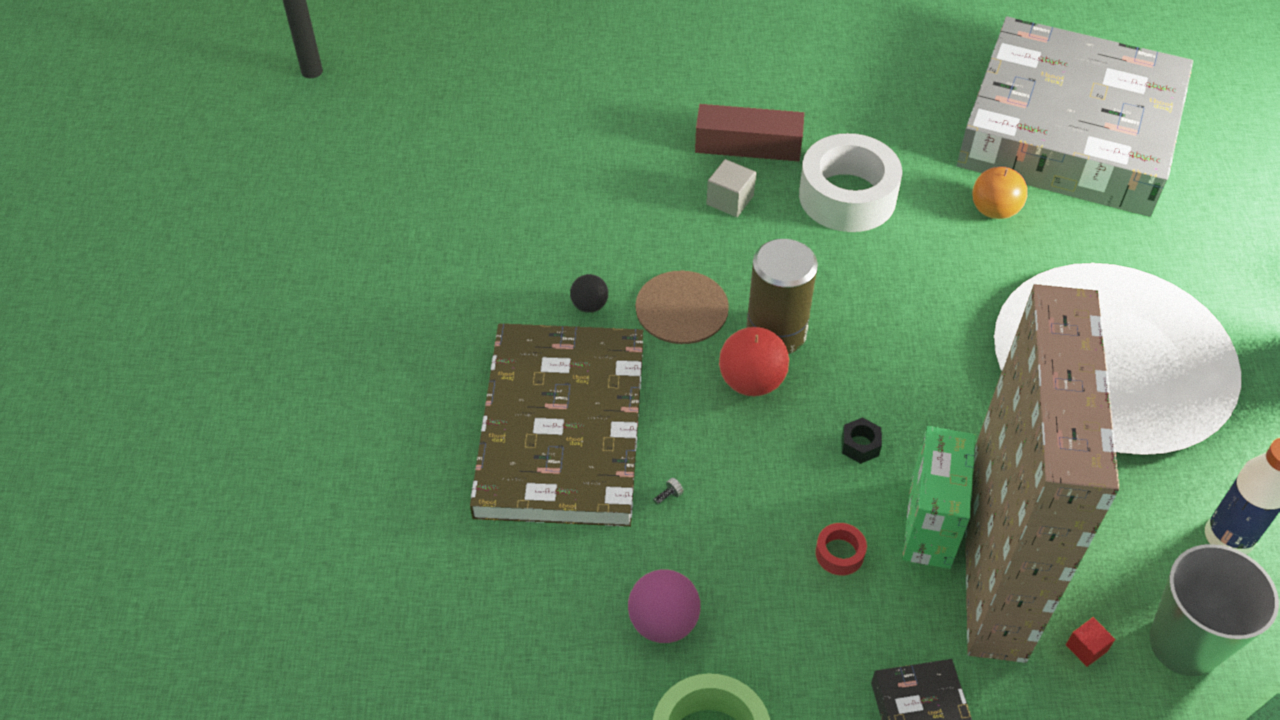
**If I'm looking through this camera, how far away is the bolt at (670, 490)? Reply in plain English.**
It's about 132 centimeters away.

**If I'm looking through this camera, how far away is the box at (1078, 115)? Reply in plain English.**
It's about 158 centimeters away.

**If I'm looking through this camera, how far away is the book at (560, 426)? Reply in plain English.**
It's about 135 centimeters away.

**If I'm looking through this camera, how far away is pixel (1008, 166)? Reply in plain English.**
It's about 159 centimeters away.

**If I'm looking through this camera, how far away is pixel (970, 560)? Reply in plain English.**
It's about 126 centimeters away.

